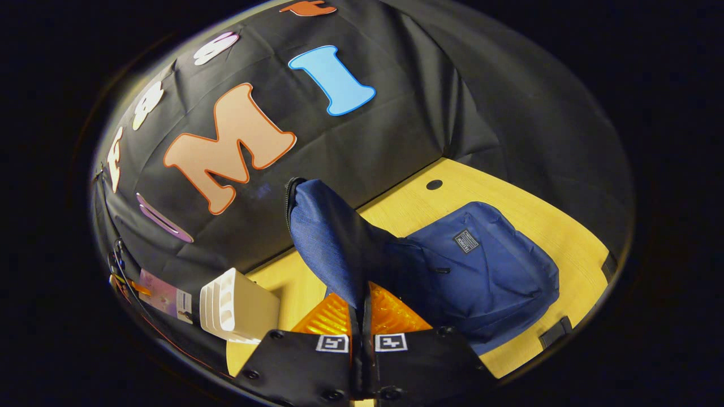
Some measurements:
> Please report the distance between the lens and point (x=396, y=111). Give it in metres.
0.452 metres
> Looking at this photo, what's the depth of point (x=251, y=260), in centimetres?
58.7 centimetres
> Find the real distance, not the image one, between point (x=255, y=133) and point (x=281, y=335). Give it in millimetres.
508 millimetres
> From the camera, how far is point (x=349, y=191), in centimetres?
54.4 centimetres
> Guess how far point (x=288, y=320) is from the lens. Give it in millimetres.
362 millimetres
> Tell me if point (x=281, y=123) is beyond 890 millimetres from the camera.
no
